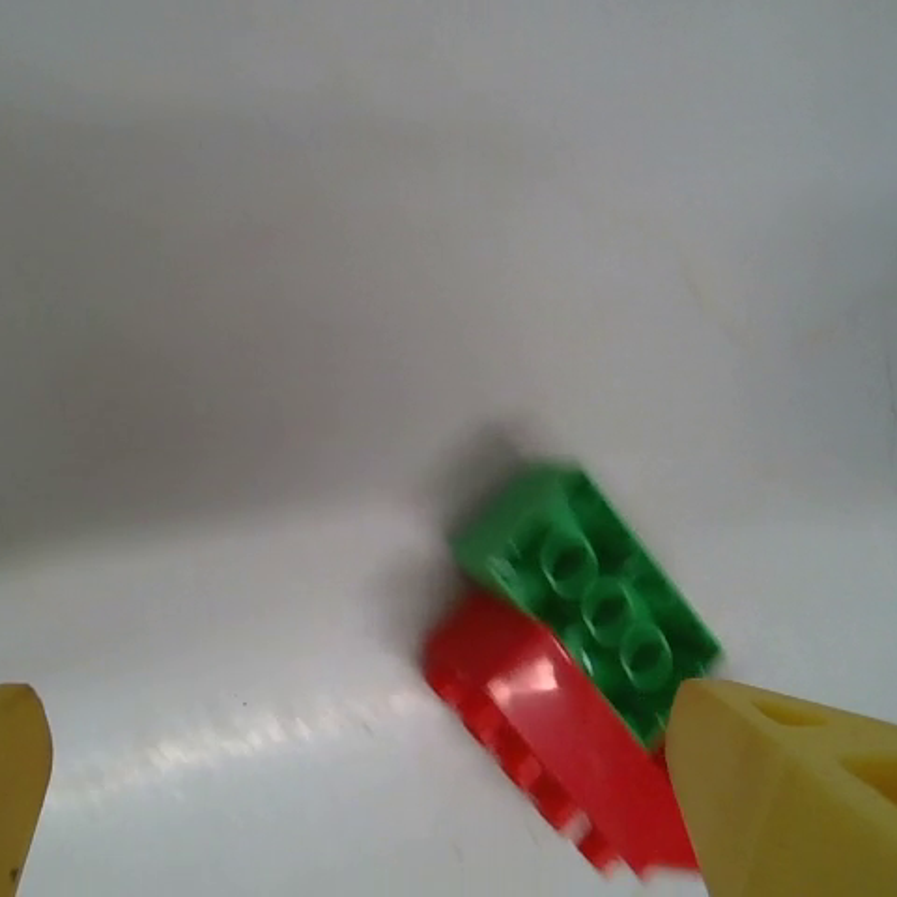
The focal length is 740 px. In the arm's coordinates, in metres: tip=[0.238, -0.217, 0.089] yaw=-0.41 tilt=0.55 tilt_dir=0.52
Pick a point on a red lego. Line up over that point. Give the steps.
Red lego: pixel (496, 662)
Spot straight below the gripper: (243, 601)
Error right in the picture ≈ 0.047 m
Error up in the picture ≈ -0.011 m
Picture right, in the arm's axes = (cos(yaw), sin(yaw)) = (cos(-0.41), sin(-0.41)) = (0.917, -0.399)
Picture up, in the arm's axes = (-sin(yaw), cos(yaw)) = (0.399, 0.917)
Move = error right · picture right + error up · picture up = 0.047 · (0.917, -0.399) + (-0.011) · (0.399, 0.917) = (0.039, -0.029) m
Goal = tip + move = (0.238, -0.217) + (0.039, -0.029) = (0.277, -0.246) m
Length of the move = √(0.039² + (-0.029)²) = 0.049 m
Already lined up (within 0.02 m)? 0.049 ≥ 0.02, so no
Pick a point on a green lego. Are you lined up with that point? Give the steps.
Green lego: pixel (550, 542)
Spot straight below the gripper: (243, 601)
Error right in the picture ≈ 0.065 m
Error up in the picture ≈ 0.012 m
Picture right, in the arm's axes = (cos(yaw), sin(yaw)) = (cos(-0.41), sin(-0.41)) = (0.917, -0.399)
Picture up, in the arm's axes = (-sin(yaw), cos(yaw)) = (0.399, 0.917)
Move = error right · picture right + error up · picture up = 0.065 · (0.917, -0.399) + 0.012 · (0.399, 0.917) = (0.064, -0.015) m
Goal = tip + move = (0.238, -0.217) + (0.064, -0.015) = (0.302, -0.232) m
Length of the move = √(0.064² + (-0.015)²) = 0.066 m
Lined up (within 0.02 m)? 0.066 ≥ 0.02, so no
